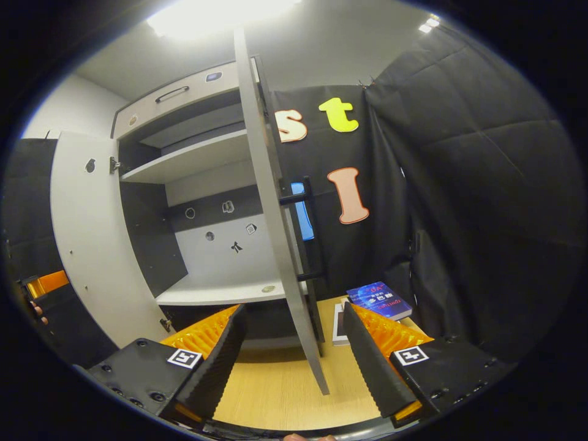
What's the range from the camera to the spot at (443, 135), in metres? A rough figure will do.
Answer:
0.52 m.
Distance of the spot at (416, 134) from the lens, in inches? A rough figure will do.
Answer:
Approximately 27 in.
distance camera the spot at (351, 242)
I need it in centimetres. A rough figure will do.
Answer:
Close to 99 cm.
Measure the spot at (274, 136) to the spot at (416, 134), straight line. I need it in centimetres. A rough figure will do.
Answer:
Roughly 71 cm in a straight line.
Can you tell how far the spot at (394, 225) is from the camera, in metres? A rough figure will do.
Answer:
It's 0.96 m away.
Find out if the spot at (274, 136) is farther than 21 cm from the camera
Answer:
yes
